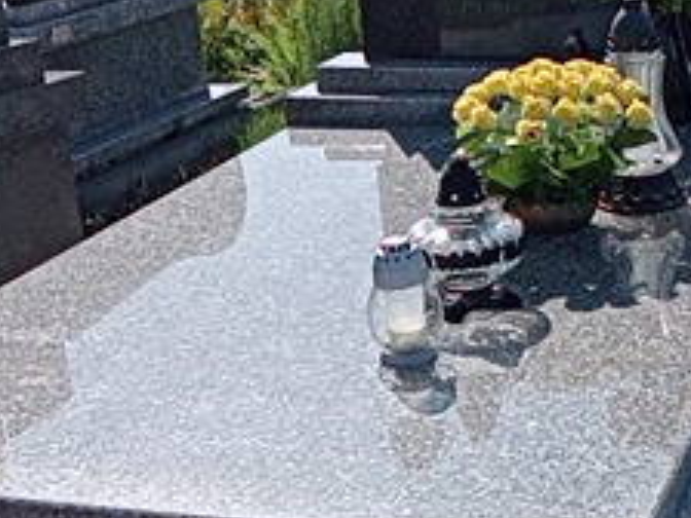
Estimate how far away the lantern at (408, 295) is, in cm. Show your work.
Opposite edges: (397, 234), (409, 370)
Actual size ≈ 21.3 cm
Apparent size = √((409 - 397)² + (370 - 234)²) = 137 px
Focal length ≈ 1600 px
Depth = focal length × actual size / apparent size = 1600 × 21.3 / 137 = 248.8 cm
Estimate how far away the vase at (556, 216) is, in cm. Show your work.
Opposite edges: (505, 209), (598, 204)
Actual size ≈ 17.5 cm
Apparent size = √((598 - 505)² + (209 - 204)²) = 93 px
Depth = focal length × actual size / apparent size = 1600 × 17.5 / 93 = 301.1 cm
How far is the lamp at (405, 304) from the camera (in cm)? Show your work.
Opposite edges: (405, 235), (404, 373)
Actual size ≈ 21.4 cm
Apparent size = √((405 - 404)² + (373 - 235)²) = 138 px
Depth = focal length × actual size / apparent size = 1600 × 21.4 / 138 = 248.1 cm
